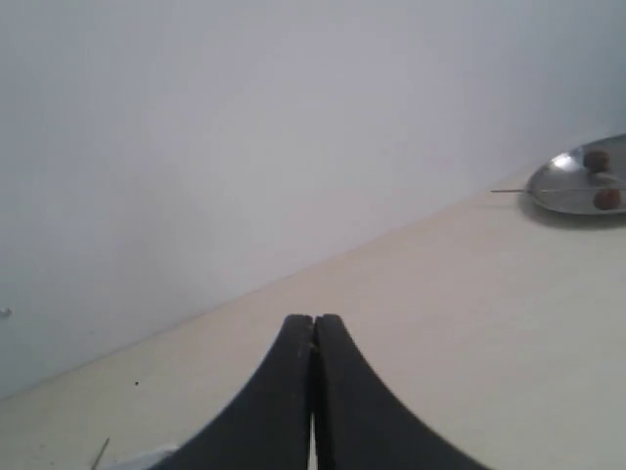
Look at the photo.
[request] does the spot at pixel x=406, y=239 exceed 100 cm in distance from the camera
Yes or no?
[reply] no
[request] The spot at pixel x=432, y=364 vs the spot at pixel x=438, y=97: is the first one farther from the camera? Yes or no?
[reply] no
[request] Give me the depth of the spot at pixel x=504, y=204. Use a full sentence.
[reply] The scene depth at the spot at pixel x=504, y=204 is 63.1 cm.
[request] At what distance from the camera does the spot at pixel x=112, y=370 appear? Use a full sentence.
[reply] The distance between the camera and the spot at pixel x=112, y=370 comes out to 65.1 cm.
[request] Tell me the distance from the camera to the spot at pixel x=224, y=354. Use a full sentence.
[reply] By my estimate, the spot at pixel x=224, y=354 is 57.6 cm from the camera.
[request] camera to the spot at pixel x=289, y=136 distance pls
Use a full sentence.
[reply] The spot at pixel x=289, y=136 is at a depth of 60.0 cm.
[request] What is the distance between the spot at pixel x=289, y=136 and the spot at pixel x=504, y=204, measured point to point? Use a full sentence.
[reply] Between the spot at pixel x=289, y=136 and the spot at pixel x=504, y=204, the distance is 29.3 cm.
